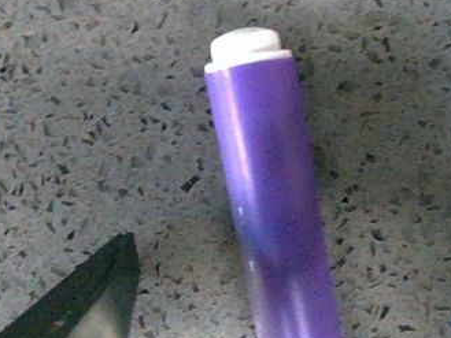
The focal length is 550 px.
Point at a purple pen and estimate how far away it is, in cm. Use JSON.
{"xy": [284, 274], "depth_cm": 9.3}
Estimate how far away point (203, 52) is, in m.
0.10
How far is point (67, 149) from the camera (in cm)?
10.4
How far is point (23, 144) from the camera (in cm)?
10.4
